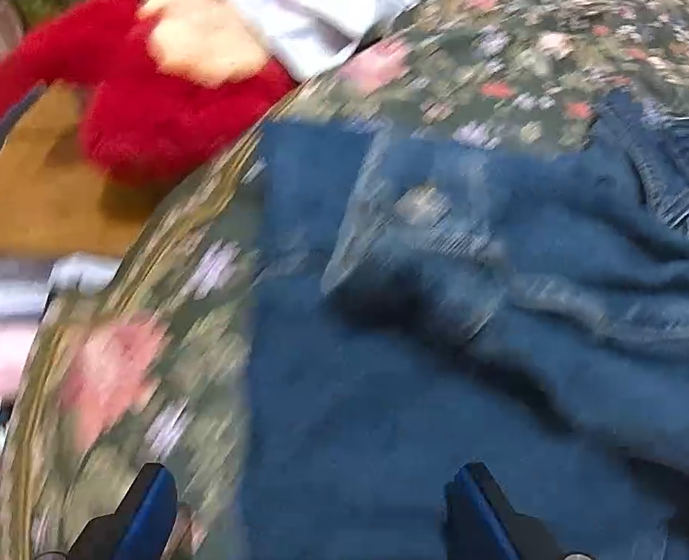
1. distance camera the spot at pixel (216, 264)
approx. 19.4 centimetres
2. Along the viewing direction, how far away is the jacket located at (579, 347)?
approx. 14.8 centimetres
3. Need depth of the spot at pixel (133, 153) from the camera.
approx. 29.4 centimetres
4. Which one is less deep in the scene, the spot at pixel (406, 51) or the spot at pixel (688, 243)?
the spot at pixel (688, 243)
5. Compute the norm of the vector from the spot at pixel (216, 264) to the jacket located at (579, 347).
approx. 14.7 centimetres
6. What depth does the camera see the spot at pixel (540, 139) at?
approx. 28.2 centimetres
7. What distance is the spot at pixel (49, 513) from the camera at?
approx. 14.8 centimetres
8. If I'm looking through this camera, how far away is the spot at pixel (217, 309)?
approx. 17.2 centimetres
